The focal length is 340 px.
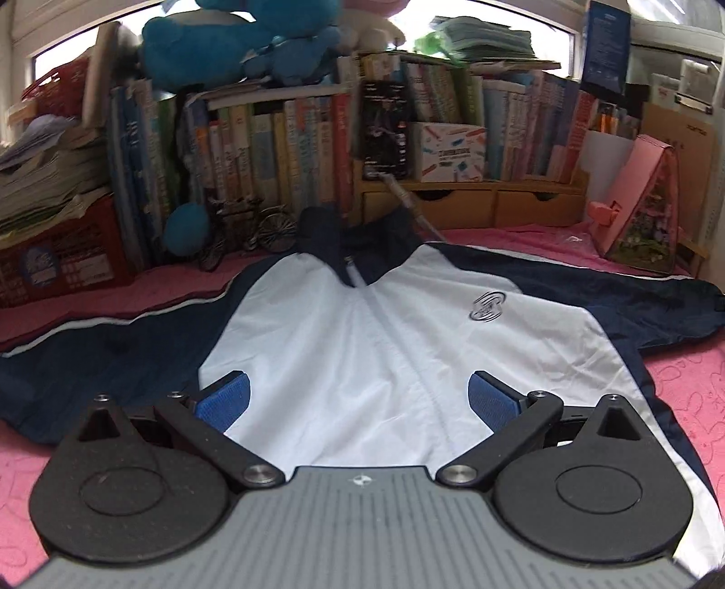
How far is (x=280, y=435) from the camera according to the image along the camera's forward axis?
211 millimetres

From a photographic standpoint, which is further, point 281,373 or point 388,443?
point 281,373

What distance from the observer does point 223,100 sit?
38.6cm

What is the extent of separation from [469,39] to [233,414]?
0.648 metres

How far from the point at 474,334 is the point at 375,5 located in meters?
0.534

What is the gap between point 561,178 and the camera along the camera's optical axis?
585 millimetres

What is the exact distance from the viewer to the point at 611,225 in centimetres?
47.7

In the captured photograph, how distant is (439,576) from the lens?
0.114ft

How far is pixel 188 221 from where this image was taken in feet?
1.354

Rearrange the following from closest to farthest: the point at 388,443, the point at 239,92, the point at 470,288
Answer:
the point at 388,443
the point at 470,288
the point at 239,92

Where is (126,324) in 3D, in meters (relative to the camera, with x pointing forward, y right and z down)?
(0.317, -0.264, 0.035)

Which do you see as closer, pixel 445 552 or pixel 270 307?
pixel 445 552

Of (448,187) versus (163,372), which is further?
(448,187)

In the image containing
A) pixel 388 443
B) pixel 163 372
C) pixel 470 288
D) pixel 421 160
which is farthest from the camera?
pixel 421 160

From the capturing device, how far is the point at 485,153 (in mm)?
541

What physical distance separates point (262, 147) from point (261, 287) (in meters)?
0.250

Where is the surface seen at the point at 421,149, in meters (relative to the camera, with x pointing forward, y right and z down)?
(0.479, 0.091, -0.219)

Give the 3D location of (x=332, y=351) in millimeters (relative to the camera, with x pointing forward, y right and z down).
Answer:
(291, -25, 49)

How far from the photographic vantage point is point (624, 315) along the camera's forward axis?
1.065ft

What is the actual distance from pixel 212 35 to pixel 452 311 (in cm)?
46.9

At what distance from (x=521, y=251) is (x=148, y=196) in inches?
22.41

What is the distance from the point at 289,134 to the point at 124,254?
30.3cm

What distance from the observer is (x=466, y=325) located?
0.321m
